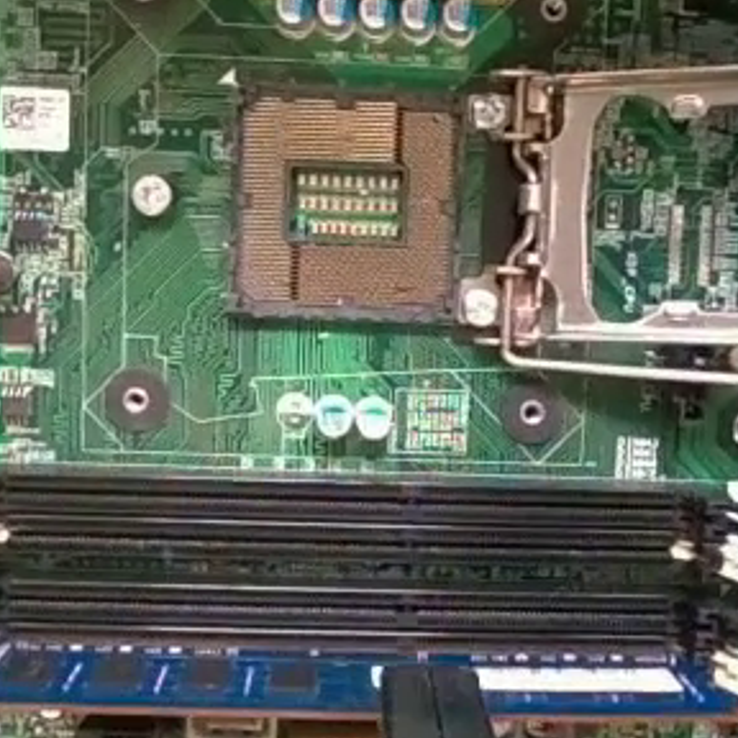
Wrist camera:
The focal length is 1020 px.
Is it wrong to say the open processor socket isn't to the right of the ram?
Yes
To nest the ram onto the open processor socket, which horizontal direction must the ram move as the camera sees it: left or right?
Right
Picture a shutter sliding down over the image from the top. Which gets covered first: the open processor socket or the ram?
The open processor socket
